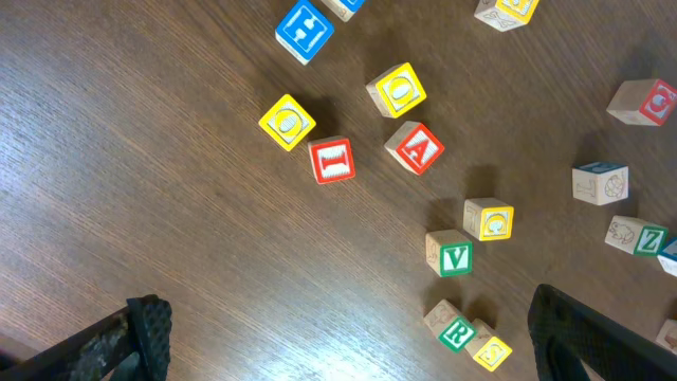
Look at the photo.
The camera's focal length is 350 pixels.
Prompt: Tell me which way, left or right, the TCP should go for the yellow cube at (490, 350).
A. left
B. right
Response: B

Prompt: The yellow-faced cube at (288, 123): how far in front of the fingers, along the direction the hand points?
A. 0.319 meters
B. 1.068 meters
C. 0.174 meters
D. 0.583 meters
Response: C

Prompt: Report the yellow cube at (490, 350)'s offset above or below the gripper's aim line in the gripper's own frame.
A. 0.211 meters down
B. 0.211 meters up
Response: A

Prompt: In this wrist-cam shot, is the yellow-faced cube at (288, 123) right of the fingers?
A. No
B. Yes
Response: A

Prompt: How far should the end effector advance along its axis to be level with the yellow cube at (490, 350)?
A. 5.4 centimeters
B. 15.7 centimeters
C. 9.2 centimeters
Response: B

